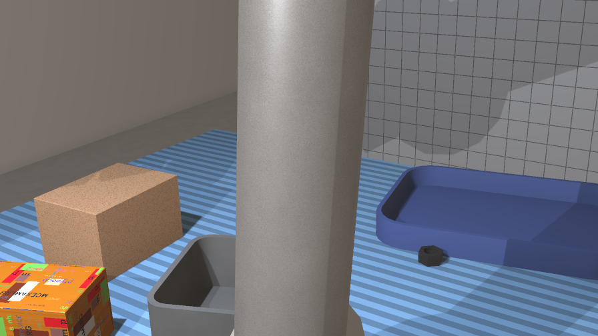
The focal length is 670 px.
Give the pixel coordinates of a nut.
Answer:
(430, 256)

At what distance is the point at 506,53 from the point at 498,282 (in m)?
0.475

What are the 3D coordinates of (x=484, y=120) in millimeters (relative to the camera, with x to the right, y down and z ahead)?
(315, -81, 1130)

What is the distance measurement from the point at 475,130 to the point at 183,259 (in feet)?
2.134

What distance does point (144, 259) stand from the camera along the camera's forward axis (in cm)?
80.2

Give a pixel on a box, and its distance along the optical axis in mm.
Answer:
(110,219), 743 mm

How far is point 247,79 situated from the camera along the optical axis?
13.14 inches

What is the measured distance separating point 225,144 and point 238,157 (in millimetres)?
865

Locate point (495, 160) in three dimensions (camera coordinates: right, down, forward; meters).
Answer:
(0.336, -0.013, 1.141)

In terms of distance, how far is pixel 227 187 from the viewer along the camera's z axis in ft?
3.342

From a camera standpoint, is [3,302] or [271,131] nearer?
[271,131]

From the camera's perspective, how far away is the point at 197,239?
0.709 metres

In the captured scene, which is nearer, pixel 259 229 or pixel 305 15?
pixel 305 15

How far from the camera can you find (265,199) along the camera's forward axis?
1.137 feet

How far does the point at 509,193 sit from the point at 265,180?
0.690 metres

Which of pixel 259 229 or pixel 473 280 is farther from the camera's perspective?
pixel 473 280

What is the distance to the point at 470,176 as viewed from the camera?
3.176 feet

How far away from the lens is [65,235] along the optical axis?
30.02 inches

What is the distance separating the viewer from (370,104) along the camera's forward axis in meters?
1.246
